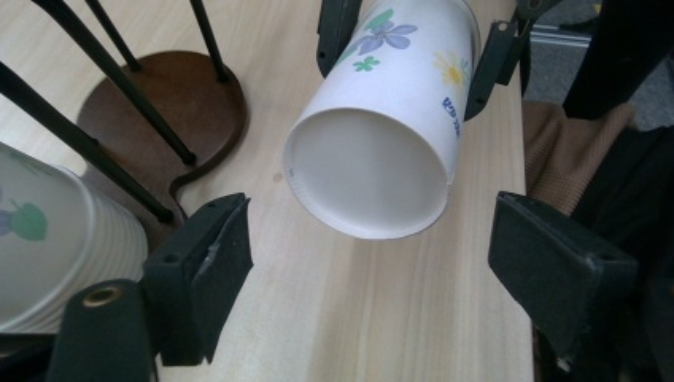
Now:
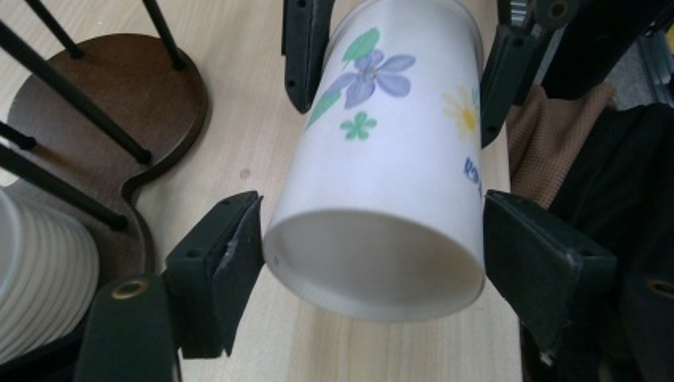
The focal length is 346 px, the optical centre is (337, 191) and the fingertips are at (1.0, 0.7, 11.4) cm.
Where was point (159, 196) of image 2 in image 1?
[201, 194]
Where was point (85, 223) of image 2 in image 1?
[137, 215]
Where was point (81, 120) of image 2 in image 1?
[137, 124]
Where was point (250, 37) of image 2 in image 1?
[286, 55]
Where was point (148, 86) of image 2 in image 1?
[195, 97]
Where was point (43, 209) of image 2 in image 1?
[108, 199]
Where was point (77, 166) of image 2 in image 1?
[131, 165]
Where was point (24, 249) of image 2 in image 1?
[95, 234]
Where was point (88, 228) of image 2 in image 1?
[139, 219]
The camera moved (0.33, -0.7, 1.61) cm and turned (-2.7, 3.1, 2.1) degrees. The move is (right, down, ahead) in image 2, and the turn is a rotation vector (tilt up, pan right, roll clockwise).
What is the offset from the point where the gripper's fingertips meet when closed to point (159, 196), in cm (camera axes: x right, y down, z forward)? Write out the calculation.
In image 1: (201, 194)
Lens distortion: small
Without the rotation = (201, 194) rotated by (2.7, -3.1, -2.1) degrees = (179, 183)
Shift in x = 179 − 159 = 20 px
Pixels from centre = 179 − 337 = -158 px
Depth = (focal length × move right − pixels from centre × move ahead) / shift = (346 × 0.33 − (-158) × 1.61) / 20 = (114.18 − (-254.38)) / 20 = 368.56 / 20 = 18.4 cm
Right of the camera = (x − centre x) × depth / focal length = (159 − 337) × 18.4 / 346 = -9.5 cm
Down from the camera = (y − centre y) × depth / focal length = (196 − 191) × 18.4 / 346 = 0.3 cm
From the fingertips = (right, down, depth) − fingertips = (-9.5, 0.3, 18.4) − (1.0, 0.7, 11.4) = (-10.5, -0.4, 7.0) cm
Would closing now pinch that exact spot? no
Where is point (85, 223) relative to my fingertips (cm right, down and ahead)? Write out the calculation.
In image 1: (137, 215)
Lens distortion: small, but the point shifts too little to triangulate reliably
Depth ≈ 17.0 cm
Right of the camera = (x − centre x) × depth / focal length = (85 − 337) × 17.0 / 346 = -12.4 cm
Down from the camera = (y − centre y) × depth / focal length = (223 − 191) × 17.0 / 346 = 1.6 cm
From the fingertips = (right, down, depth) − fingertips = (-12.4, 1.6, 17.0) − (1.0, 0.7, 11.4) = (-13.4, 0.9, 5.6) cm
Would closing now pinch that exact spot? no
